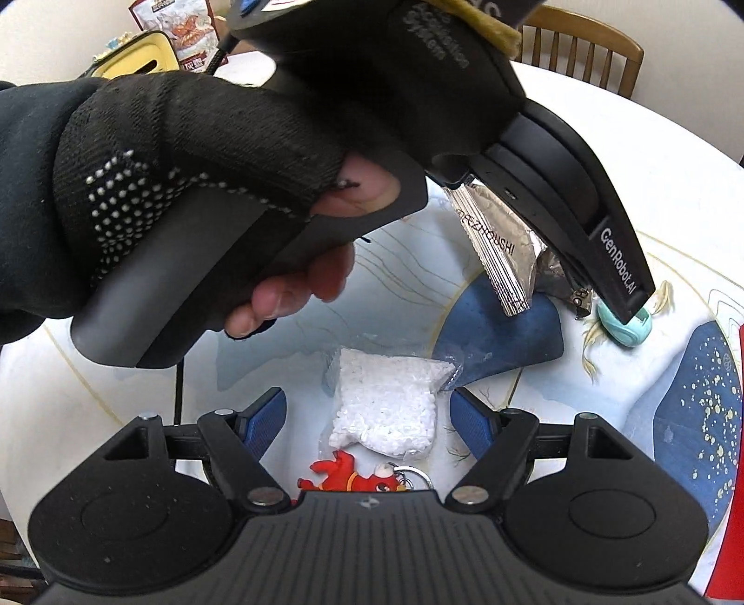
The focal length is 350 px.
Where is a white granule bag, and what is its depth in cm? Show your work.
Location: (386, 398)
Endpoints: (336, 398), (435, 411)
Span in pixels = sqrt((435 - 336)^2 + (411 - 398)^2) = 100 px
Actual span ≈ 5.0 cm
Distance = focal length * actual span / span in pixels = 350 * 5.0 / 100 = 17.5 cm
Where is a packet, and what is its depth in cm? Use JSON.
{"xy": [197, 45], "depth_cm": 45.9}
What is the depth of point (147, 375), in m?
0.200
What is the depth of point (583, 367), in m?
0.169
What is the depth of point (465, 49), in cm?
4.9
